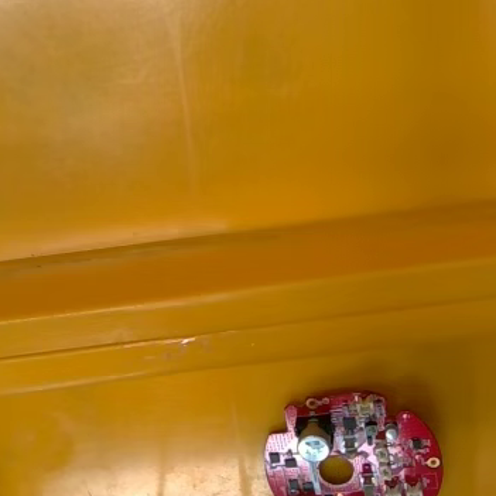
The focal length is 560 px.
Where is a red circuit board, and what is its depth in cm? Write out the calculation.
Pixel: (390, 465)
Edges: (266, 467), (441, 467)
Size in pixels = 441 − 266 = 175 px
Real size ≈ 9.0 cm
Distance = focal length × real size ÷ size in pixels = 560 × 9.0 ÷ 175 = 28.8 cm
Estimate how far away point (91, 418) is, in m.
0.283
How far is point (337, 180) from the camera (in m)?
0.250
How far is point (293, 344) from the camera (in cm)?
20.5
